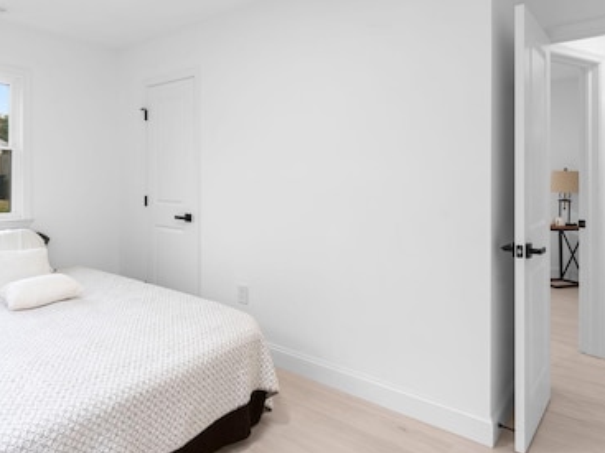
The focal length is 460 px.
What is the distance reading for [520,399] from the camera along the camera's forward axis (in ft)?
7.90

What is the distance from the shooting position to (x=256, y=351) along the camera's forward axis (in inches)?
96.8

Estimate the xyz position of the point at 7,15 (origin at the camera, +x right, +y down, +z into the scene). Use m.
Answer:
(-2.22, -1.58, 2.98)

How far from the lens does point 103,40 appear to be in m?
3.69

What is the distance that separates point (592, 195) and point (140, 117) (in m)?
3.58

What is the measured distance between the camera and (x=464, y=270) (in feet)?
8.33

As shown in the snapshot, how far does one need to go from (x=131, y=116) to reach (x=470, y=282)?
305 cm

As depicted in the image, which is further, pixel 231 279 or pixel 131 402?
pixel 231 279

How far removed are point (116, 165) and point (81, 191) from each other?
0.44 m

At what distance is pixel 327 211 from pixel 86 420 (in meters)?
1.79

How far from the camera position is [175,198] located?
3715mm

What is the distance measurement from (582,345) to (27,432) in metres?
3.83

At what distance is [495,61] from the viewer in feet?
7.88

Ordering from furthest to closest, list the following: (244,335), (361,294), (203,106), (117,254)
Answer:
1. (117,254)
2. (203,106)
3. (361,294)
4. (244,335)

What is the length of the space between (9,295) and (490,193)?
2.63 metres

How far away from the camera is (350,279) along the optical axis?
114 inches

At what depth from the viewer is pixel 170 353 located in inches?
81.2

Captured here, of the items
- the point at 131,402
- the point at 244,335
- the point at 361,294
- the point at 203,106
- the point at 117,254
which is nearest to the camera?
the point at 131,402

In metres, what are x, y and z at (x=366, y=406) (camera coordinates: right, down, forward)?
(0.33, 1.00, 2.83)

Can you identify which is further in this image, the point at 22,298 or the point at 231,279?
the point at 231,279

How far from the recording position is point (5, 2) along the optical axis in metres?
2.75

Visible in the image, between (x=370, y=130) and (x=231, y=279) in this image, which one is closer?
(x=370, y=130)

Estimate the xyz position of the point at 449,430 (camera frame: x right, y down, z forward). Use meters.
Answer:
(0.70, 1.02, 2.63)
